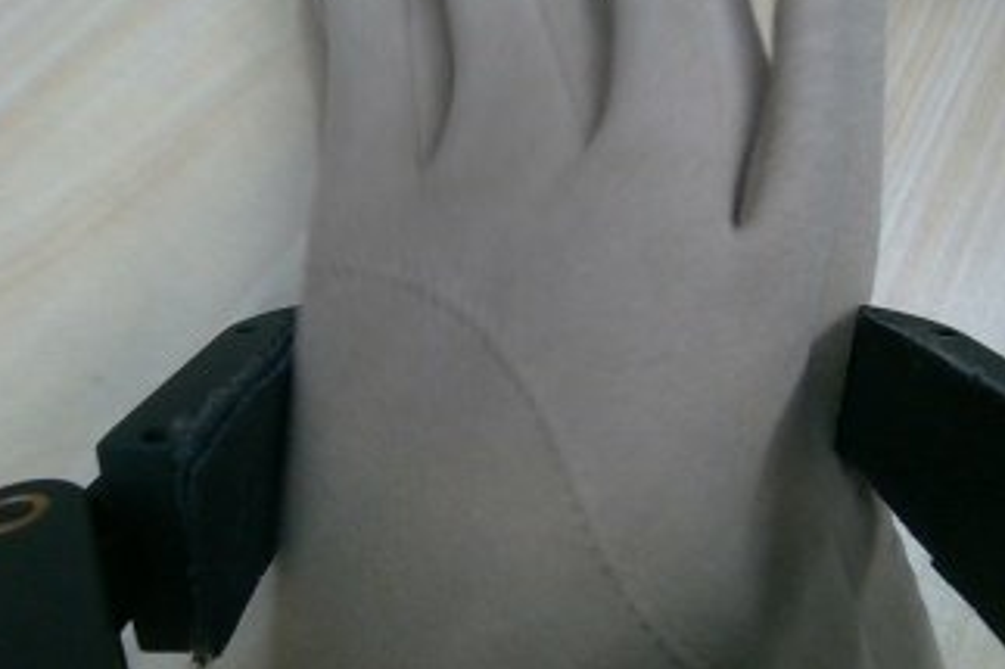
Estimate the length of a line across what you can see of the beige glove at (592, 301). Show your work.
Physical size ≈ 7.9 cm
Endpoints: (306, 301), (857, 301)
Size in the image = 857 - 306 = 551 px
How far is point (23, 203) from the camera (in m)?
0.117
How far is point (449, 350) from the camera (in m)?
0.091
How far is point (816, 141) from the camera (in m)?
0.099
